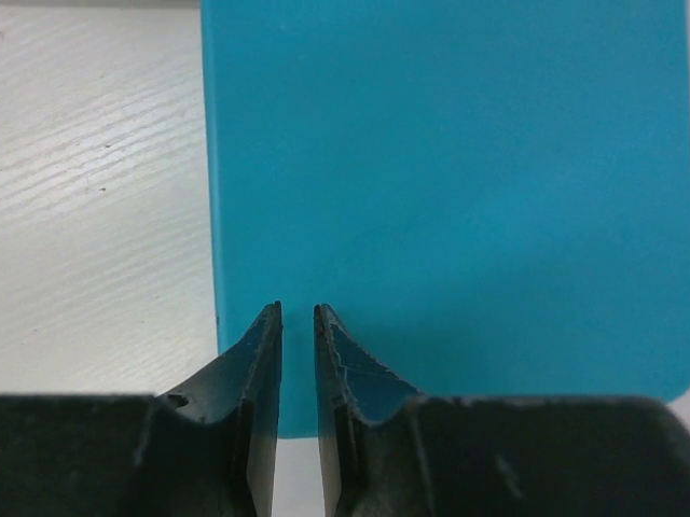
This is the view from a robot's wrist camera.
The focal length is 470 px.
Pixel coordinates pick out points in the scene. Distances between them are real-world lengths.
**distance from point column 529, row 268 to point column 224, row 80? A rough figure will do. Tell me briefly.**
Roughly 132 millimetres.

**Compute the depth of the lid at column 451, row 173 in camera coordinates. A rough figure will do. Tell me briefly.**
Its depth is about 176 millimetres.

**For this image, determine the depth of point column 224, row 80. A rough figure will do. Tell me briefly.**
About 166 millimetres.

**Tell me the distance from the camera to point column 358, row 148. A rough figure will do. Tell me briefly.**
171 millimetres from the camera.

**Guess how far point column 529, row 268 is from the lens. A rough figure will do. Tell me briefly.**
Estimated at 180 millimetres.

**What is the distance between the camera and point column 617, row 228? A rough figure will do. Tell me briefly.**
About 184 millimetres.

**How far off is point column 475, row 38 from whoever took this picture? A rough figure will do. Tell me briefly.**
Depth: 178 millimetres.

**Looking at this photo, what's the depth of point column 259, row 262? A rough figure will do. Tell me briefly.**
I'd say 167 millimetres.

